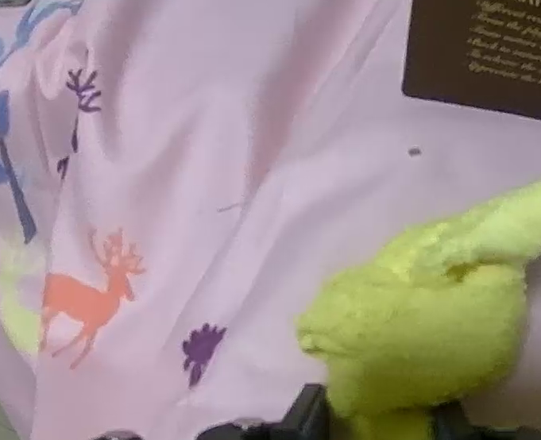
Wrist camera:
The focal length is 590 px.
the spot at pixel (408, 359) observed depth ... 5.0 inches
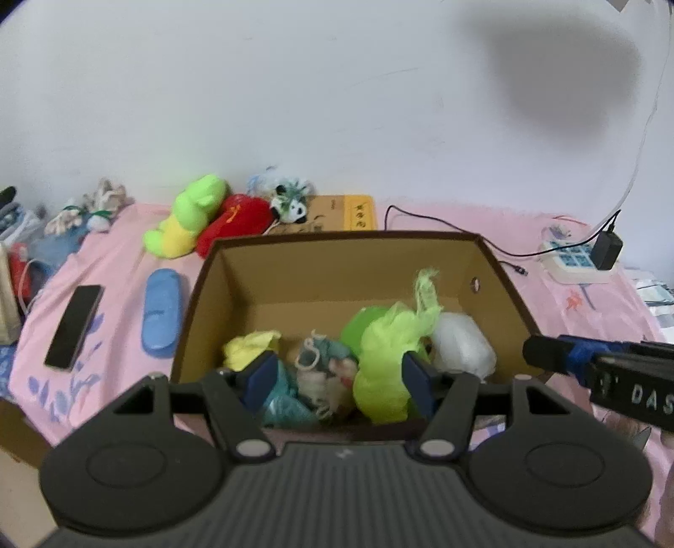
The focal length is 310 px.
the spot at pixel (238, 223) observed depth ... 18.9 inches
